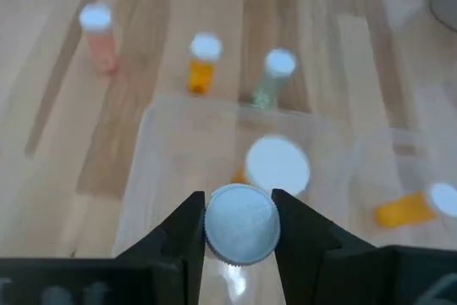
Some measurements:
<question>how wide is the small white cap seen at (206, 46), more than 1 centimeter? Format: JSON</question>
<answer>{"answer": true}</answer>
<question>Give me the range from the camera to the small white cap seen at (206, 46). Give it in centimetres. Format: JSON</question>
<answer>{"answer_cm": 23.4}</answer>
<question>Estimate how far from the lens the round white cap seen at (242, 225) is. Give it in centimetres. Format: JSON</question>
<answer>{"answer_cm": 8.9}</answer>
